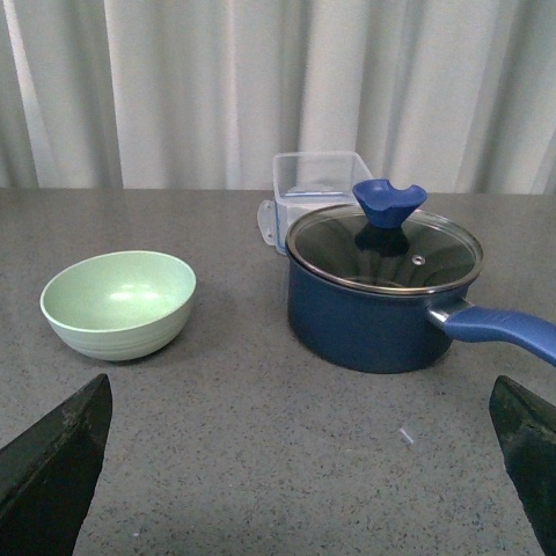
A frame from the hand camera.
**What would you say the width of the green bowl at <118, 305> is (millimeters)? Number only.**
126

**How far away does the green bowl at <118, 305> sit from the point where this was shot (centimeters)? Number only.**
46.3

